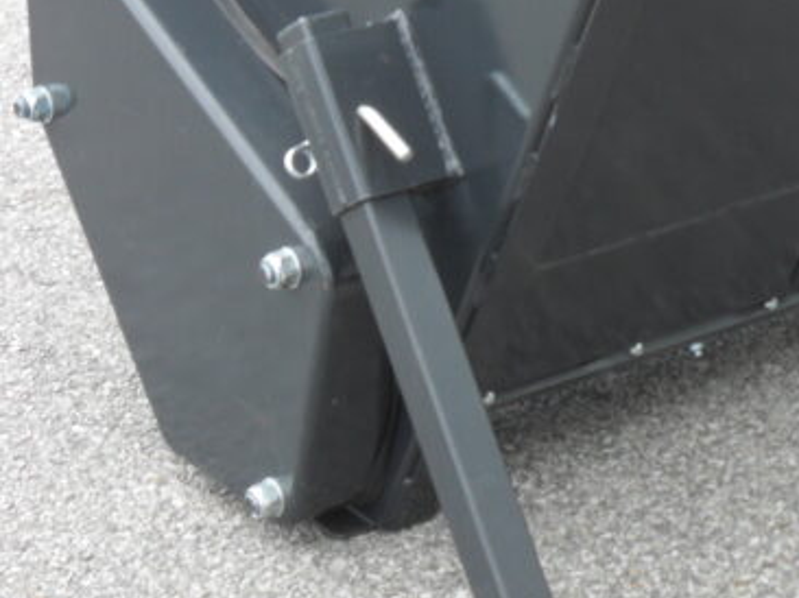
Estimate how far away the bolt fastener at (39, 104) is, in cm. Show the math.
Endpoints: (13, 105), (72, 105)
Physical size ≈ 6.0 cm
Apparent size = 72 - 13 = 59 px
Focal length ≈ 3050 px
Depth = focal length * physical size / apparent size = 3050 * 6.0 / 59 = 310.2 cm
